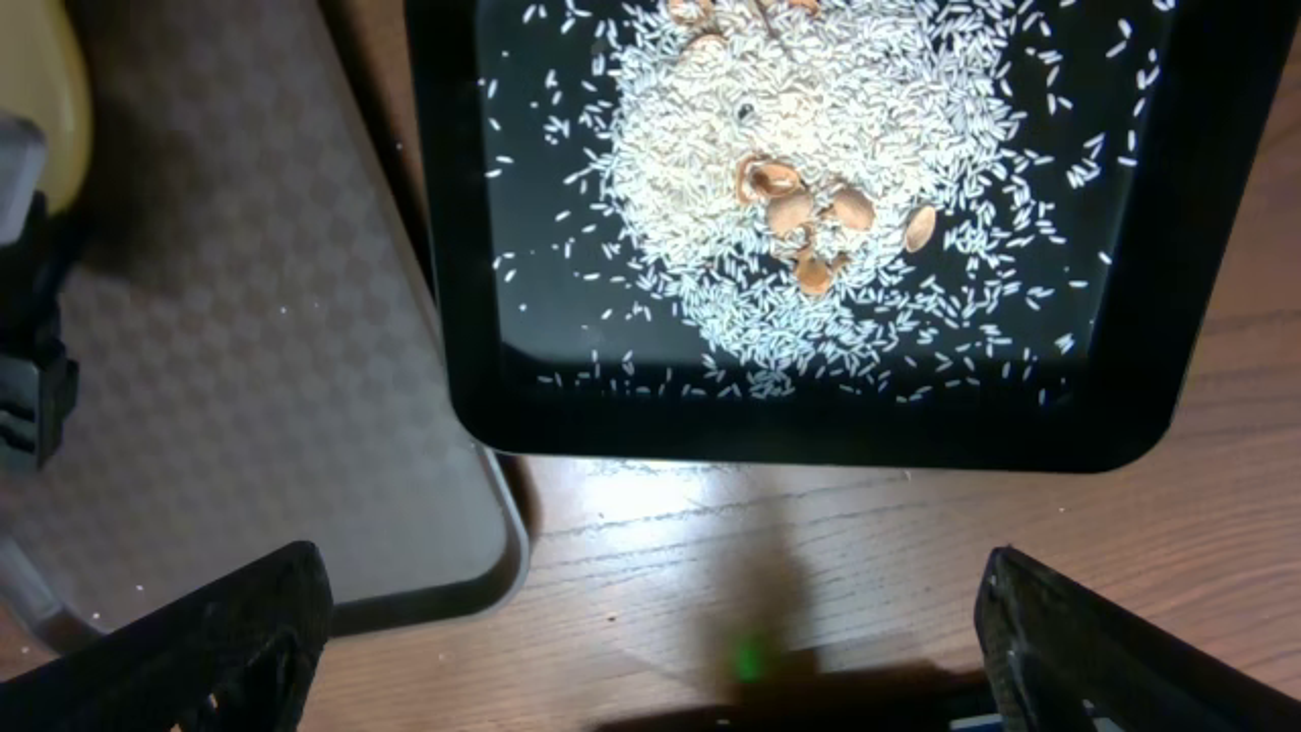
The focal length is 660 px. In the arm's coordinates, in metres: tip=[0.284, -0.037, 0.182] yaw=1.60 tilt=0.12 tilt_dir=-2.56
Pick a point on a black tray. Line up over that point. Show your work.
Black tray: pixel (1153, 216)
Going straight down, the gripper lands at: (675, 299)
Error right in the picture ≈ 0.176 m
Error up in the picture ≈ 0.038 m
Picture right, in the arm's axes = (cos(yaw), sin(yaw)) = (cos(1.60), sin(1.60)) = (-0.029, 1.000)
Picture up, in the arm's axes = (-sin(yaw), cos(yaw)) = (-1.000, -0.029)
Move = error right × picture right + error up × picture up = 0.176 × (-0.029, 1.000) + 0.038 × (-1.000, -0.029) = (-0.043, 0.175) m
Target = tip + move = (0.284, -0.037) + (-0.043, 0.175) = (0.241, 0.138) m
Length of the move = √((-0.043)² + 0.175²) = 0.180 m
Lined up to begin with (within 0.02 m)? 0.180 ≥ 0.02, so no
